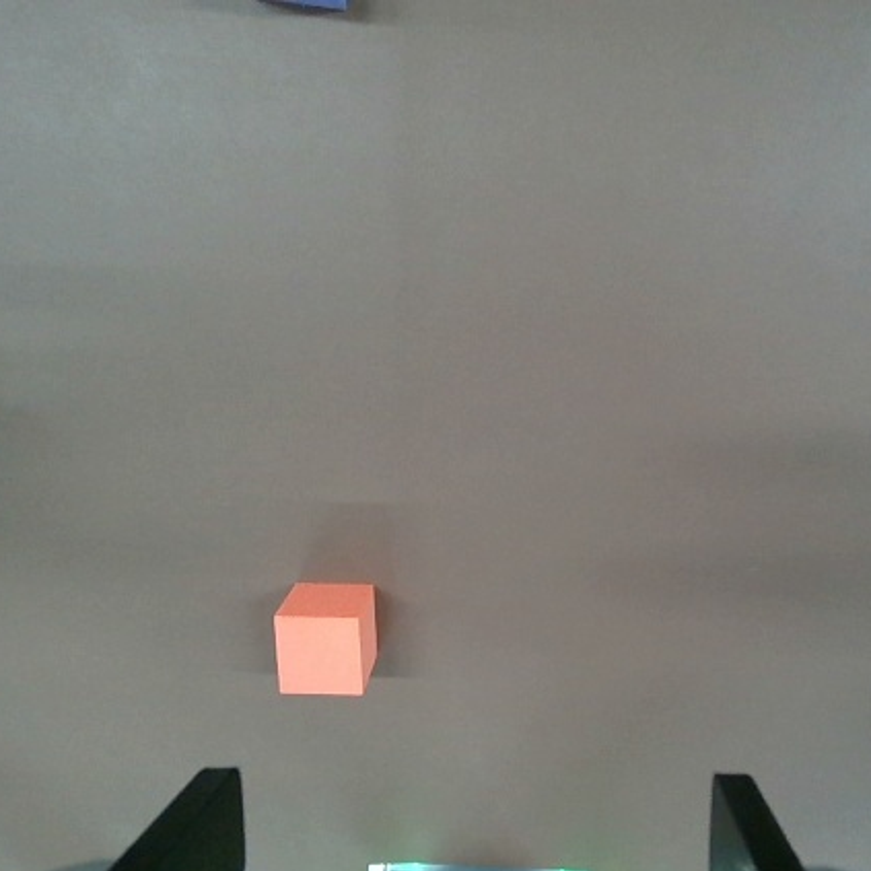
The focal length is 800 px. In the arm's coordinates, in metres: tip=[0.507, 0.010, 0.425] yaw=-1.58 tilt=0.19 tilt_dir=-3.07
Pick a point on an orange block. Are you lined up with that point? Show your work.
Orange block: pixel (322, 618)
Going straight down, the gripper lands at: (504, 403)
Offset right in the picture ≈ -0.133 m
Offset up in the picture ≈ -0.141 m
Picture right, in the arm's axes = (cos(yaw), sin(yaw)) = (cos(-1.58), sin(-1.58)) = (-0.009, -1.000)
Picture up, in the arm's axes = (-sin(yaw), cos(yaw)) = (1.000, -0.009)
Move = offset right × picture right + offset up × picture up = -0.133 × (-0.009, -1.000) + (-0.141) × (1.000, -0.009) = (-0.140, 0.134) m
New position = tip + move = (0.507, 0.010) + (-0.140, 0.134) = (0.367, 0.144) m
Length of the move = √((-0.140)² + 0.134²) = 0.194 m
Lined up (within 0.02 m)? 0.194 ≥ 0.02, so no
